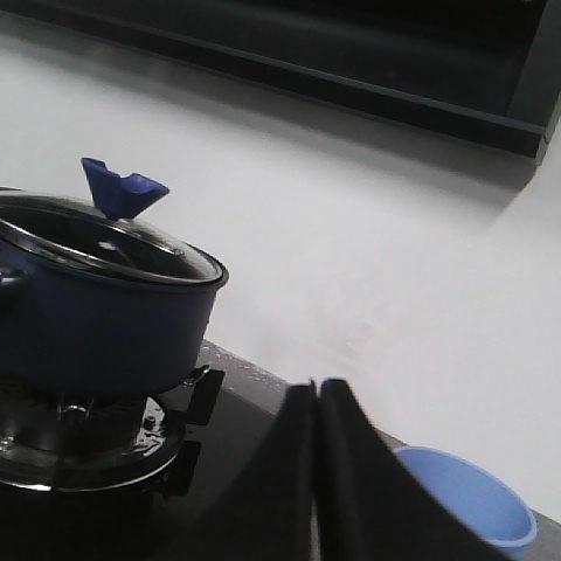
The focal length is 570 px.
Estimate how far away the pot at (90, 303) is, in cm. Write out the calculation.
Actual span ≈ 14.2 cm
Opposite edges: (38, 387), (116, 174)
Span in the image = sqrt((116 - 38)^2 + (387 - 174)^2) = 227 px
Distance from the camera = focal length * actual span / span in the image = 570 * 14.2 / 227 = 35.7 cm
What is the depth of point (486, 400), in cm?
56.1
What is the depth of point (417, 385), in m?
0.59
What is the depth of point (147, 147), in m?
0.71
